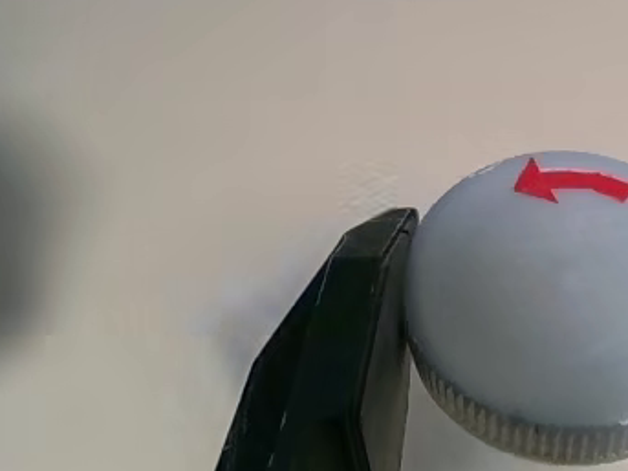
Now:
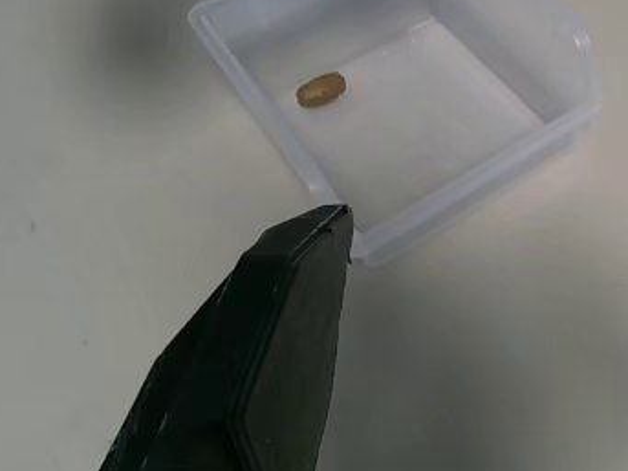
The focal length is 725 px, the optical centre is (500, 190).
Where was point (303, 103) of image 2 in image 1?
hidden
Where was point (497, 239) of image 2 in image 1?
out of view
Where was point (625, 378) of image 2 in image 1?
out of view
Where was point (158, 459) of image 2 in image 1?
on the gripper
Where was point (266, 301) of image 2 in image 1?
on the gripper
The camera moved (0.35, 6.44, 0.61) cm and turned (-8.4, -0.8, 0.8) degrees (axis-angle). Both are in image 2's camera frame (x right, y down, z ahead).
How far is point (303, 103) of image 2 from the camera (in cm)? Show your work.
Same point in image 1: hidden, so can't triangulate
Estimated depth ~ 27.9 cm
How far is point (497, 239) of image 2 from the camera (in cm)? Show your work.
Same point in image 1: out of view, so can't triangulate
Estimated depth ~ 24.7 cm
